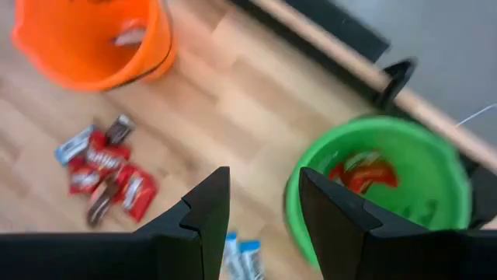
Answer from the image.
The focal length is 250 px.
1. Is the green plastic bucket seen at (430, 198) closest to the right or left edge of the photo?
right
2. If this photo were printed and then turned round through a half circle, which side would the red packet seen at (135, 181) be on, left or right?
right
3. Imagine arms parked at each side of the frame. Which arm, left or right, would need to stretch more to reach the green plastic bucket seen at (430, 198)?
left
